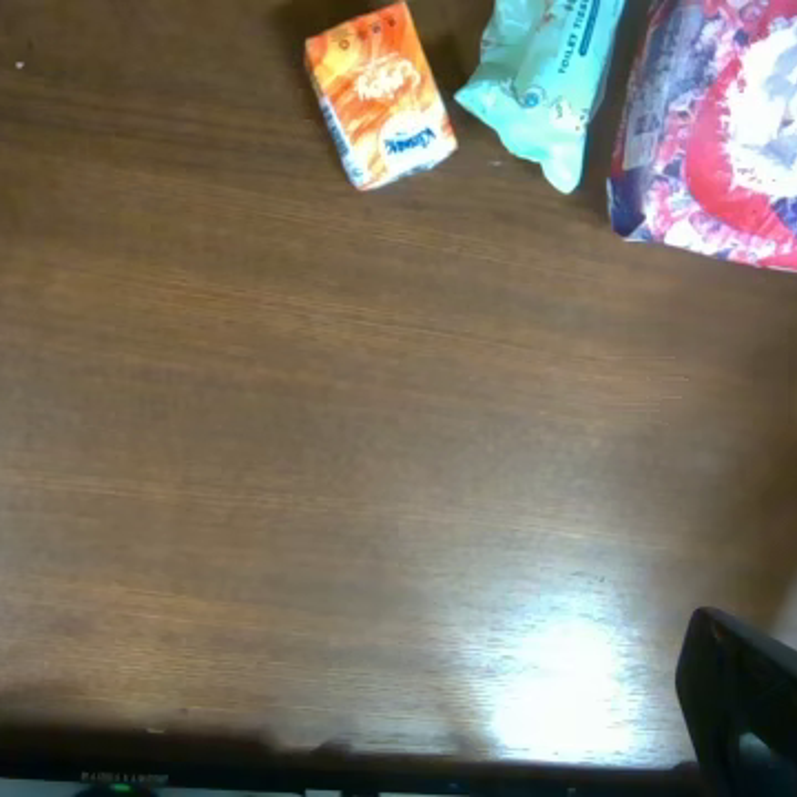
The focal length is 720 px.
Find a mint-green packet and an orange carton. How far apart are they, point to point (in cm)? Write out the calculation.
Mint-green packet: pixel (532, 91), depth ≈ 34.1 cm
Orange carton: pixel (375, 85), depth ≈ 34.6 cm
Offset across the image ≈ 7.5 cm
Depth offset = 34.6 − 34.1 = 0.5 cm
Straight-line distance = √(offset across the image² + depth offset²) = √(7.5² + 0.5²) = 7.5 cm
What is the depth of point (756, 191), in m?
0.35
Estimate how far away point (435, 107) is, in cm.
35.0
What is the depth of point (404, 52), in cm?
34.3
